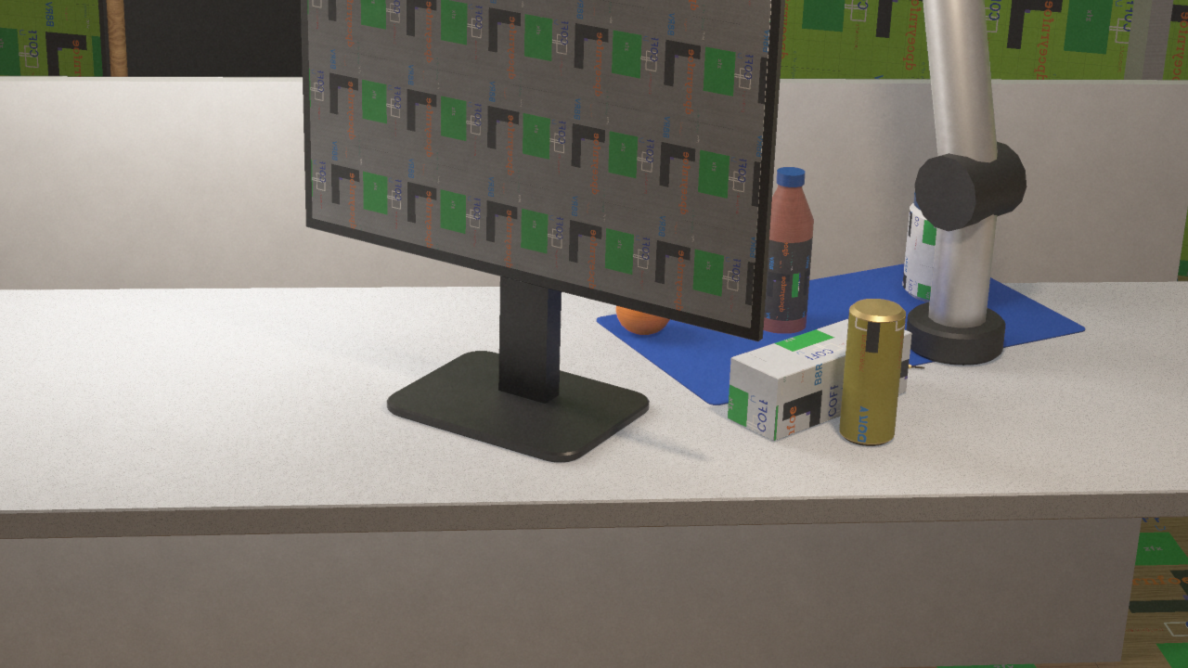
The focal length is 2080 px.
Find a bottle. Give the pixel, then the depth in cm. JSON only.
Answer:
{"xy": [789, 254], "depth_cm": 220.4}

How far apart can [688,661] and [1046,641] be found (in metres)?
0.519

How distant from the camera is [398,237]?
205.2 centimetres

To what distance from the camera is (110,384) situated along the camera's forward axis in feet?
6.788

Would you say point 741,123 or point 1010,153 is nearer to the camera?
point 741,123

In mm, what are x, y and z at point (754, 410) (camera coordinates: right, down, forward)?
(154, 73, 2001)

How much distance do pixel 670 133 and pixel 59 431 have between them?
0.643m

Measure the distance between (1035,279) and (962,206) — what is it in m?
0.698

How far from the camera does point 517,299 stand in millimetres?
2011

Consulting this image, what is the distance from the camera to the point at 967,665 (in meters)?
2.996

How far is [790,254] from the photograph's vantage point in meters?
2.204

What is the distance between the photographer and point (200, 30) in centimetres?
343.6

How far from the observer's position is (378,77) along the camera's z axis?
2002 mm

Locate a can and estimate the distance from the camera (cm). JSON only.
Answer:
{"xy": [871, 371], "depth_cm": 195.6}

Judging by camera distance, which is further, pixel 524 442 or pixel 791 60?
pixel 791 60

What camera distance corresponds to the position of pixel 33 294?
89.87 inches

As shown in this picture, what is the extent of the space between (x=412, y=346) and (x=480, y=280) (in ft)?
1.715

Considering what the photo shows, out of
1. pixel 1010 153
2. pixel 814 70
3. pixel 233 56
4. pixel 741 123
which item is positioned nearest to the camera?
pixel 741 123

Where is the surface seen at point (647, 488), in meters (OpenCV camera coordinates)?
(0.048, 0.140, 1.894)
